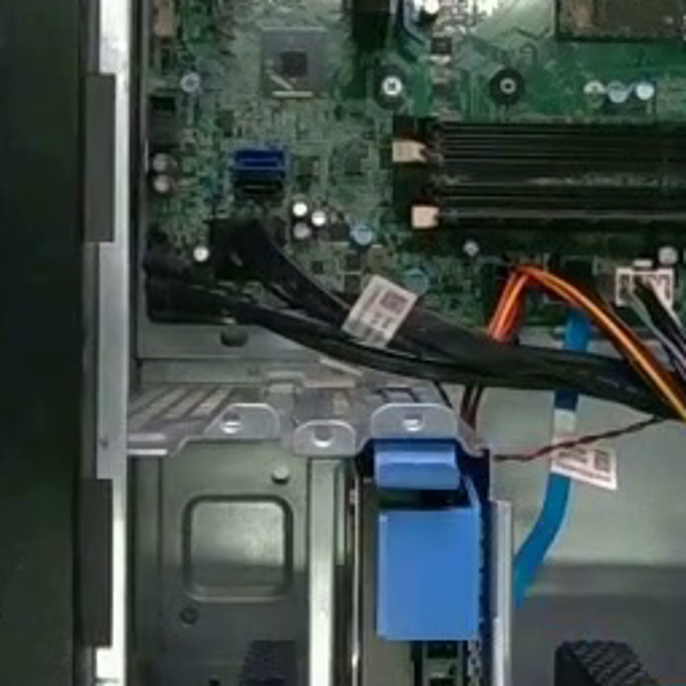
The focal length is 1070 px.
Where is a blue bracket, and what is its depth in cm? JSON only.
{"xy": [434, 517], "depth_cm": 21.5}
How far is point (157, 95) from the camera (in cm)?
34.7
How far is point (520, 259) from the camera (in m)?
0.351
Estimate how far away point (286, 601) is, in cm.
36.9
